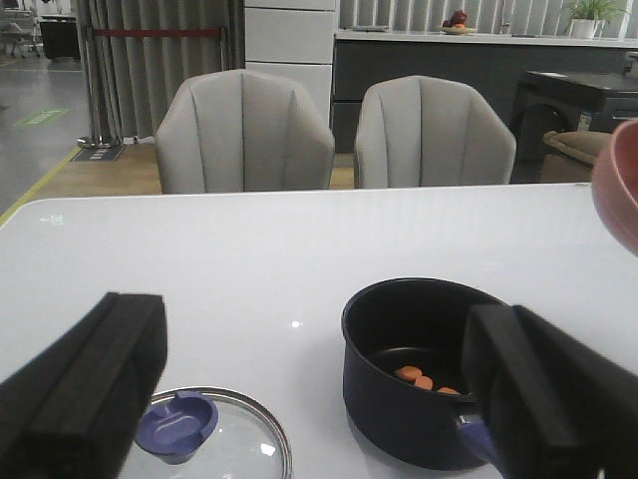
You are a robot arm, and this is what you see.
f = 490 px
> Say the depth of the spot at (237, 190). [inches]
54.0 in
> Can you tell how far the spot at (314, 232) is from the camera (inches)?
31.5 in
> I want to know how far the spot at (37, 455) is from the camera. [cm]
6.7 cm
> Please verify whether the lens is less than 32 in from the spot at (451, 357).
Yes
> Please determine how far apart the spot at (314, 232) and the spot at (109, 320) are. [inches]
28.0 in
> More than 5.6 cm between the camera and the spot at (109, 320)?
Yes
